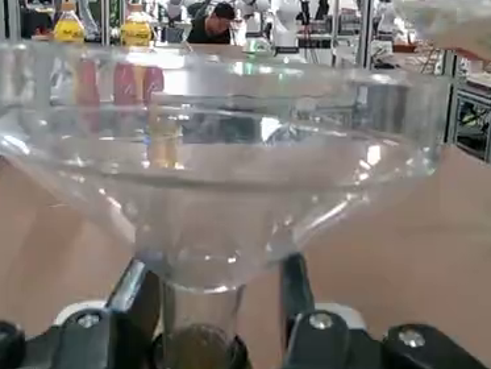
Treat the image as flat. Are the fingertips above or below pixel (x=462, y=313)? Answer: above
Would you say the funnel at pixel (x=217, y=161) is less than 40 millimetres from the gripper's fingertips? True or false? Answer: false
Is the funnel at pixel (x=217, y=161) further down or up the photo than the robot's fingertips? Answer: up
